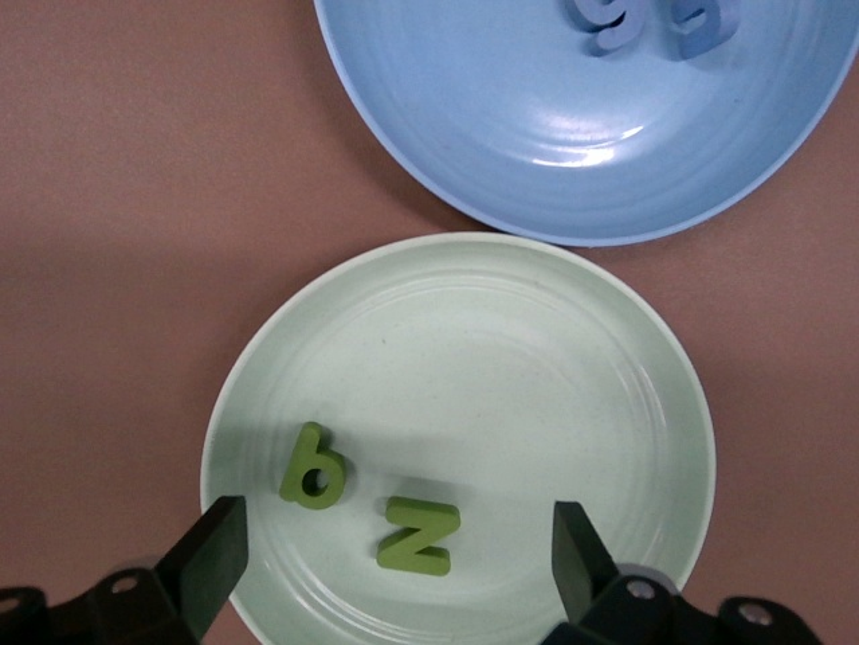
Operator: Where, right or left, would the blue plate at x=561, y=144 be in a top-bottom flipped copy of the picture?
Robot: right
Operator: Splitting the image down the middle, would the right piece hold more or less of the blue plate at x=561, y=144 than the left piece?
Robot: more
